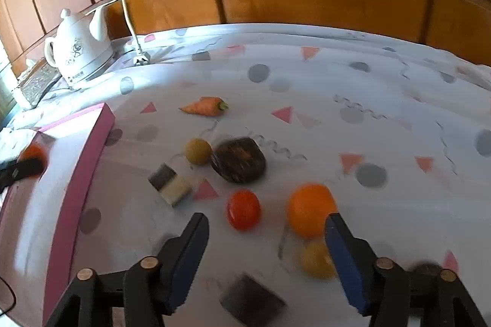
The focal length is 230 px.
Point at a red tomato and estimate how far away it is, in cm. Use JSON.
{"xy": [242, 205], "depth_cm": 16.5}
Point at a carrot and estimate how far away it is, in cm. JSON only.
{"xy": [209, 106], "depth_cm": 25.6}
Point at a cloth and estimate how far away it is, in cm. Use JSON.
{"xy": [427, 148], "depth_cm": 21.1}
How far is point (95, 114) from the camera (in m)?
0.263
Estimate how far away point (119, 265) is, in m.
0.153
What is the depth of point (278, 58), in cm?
30.0
